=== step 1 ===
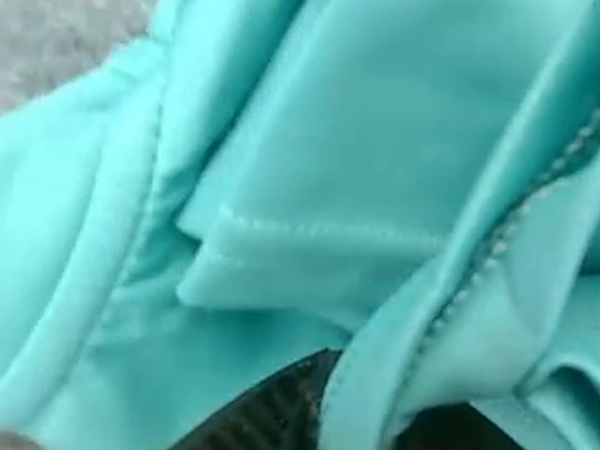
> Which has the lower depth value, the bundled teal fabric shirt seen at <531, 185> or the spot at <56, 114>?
The bundled teal fabric shirt seen at <531, 185> is closer to the camera.
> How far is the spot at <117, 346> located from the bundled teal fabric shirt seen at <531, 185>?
Roughly 0.069 metres.
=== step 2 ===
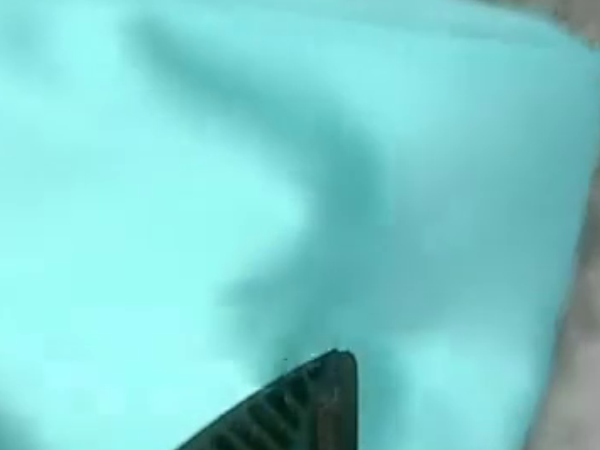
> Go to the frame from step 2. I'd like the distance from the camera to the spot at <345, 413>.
Around 0.120 metres.
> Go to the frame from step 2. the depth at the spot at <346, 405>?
It's roughly 0.121 metres from the lens.
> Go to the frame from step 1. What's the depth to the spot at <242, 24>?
0.109 metres, roughly.
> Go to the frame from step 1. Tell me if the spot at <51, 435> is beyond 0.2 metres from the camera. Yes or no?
no
